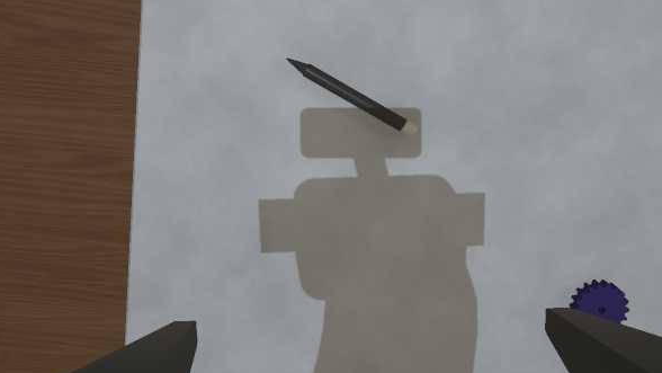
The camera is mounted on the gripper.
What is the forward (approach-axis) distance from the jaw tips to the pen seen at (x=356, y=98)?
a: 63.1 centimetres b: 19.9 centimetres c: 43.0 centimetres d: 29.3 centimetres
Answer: d
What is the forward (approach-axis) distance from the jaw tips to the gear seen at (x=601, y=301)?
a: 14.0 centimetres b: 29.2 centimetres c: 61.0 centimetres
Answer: b
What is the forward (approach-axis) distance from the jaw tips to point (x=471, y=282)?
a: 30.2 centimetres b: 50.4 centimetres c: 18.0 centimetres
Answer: a
